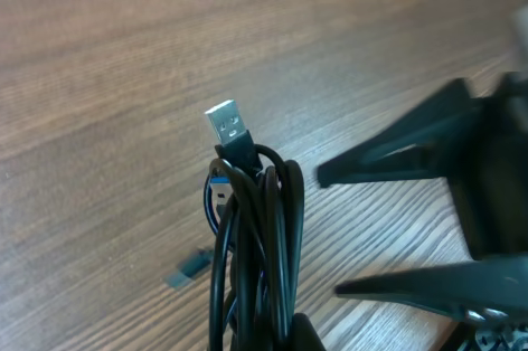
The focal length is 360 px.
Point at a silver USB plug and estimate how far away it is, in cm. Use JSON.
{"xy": [224, 116], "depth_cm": 12.3}
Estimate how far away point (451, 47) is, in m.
0.488
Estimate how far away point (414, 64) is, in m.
0.444
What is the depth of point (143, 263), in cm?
25.9
